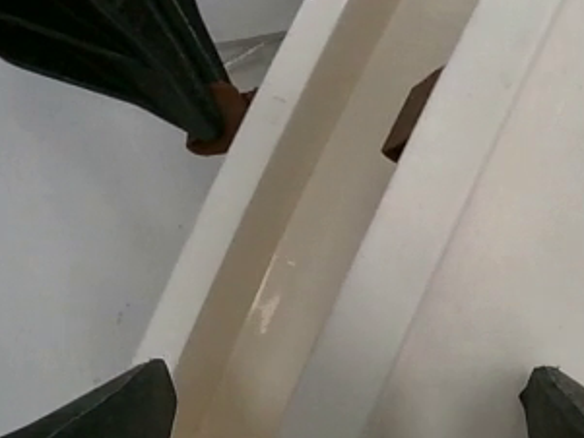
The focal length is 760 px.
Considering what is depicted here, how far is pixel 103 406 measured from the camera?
11.7cm

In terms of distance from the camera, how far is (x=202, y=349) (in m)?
0.27

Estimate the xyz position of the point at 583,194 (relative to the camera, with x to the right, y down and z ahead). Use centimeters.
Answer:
(5.8, -0.5, 14.8)

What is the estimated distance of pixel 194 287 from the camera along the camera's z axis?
25.3 centimetres

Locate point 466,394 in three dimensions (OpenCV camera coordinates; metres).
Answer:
(0.034, 0.034, 0.142)

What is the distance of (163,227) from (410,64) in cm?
16.0

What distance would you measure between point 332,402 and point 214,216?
127mm

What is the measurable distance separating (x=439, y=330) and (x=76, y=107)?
0.33 meters

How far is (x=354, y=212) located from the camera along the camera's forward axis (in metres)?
0.31

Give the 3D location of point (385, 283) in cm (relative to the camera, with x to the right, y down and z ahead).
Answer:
(1.8, 1.2, 14.2)

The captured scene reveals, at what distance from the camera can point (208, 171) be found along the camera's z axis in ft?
1.35

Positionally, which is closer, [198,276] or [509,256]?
[509,256]

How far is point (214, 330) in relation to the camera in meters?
0.27

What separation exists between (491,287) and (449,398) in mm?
23

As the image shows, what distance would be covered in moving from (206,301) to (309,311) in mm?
64

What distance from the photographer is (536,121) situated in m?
0.15

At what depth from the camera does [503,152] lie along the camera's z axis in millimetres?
149

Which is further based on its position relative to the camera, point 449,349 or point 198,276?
point 198,276

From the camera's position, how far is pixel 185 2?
0.25 meters

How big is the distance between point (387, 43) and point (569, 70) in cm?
18.1
